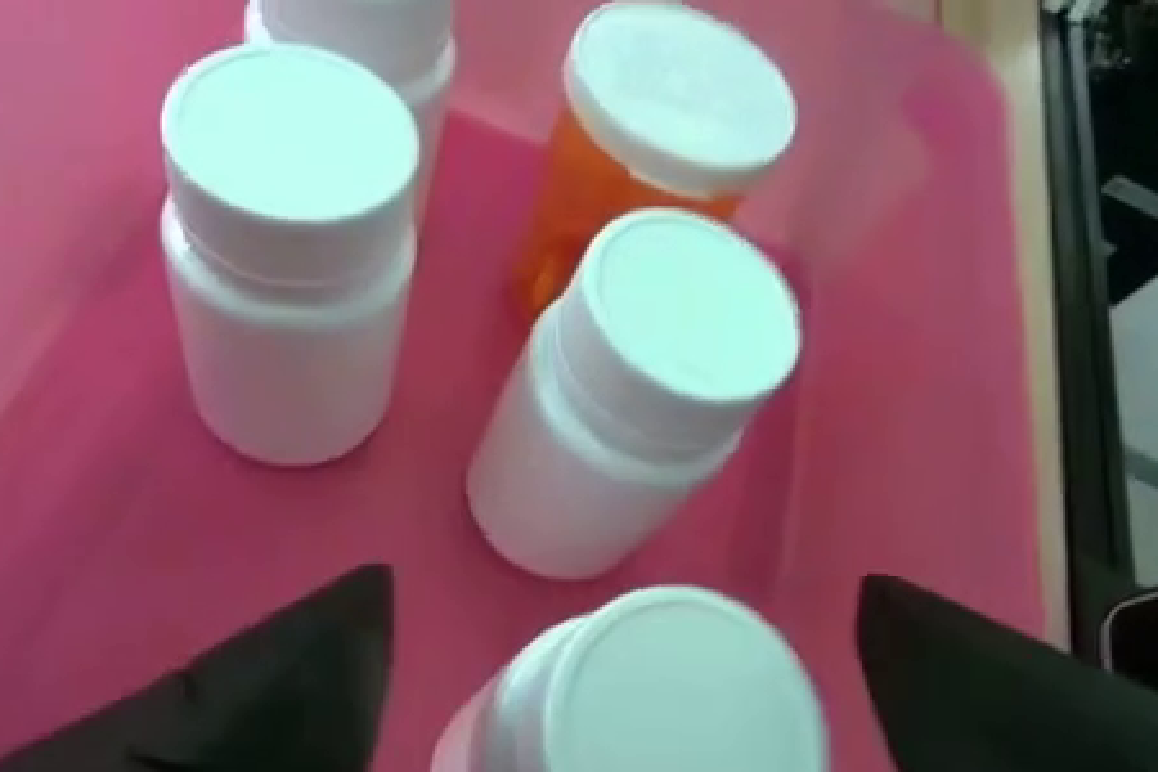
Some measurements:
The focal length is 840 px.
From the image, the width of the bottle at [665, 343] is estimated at 1.5 inches.
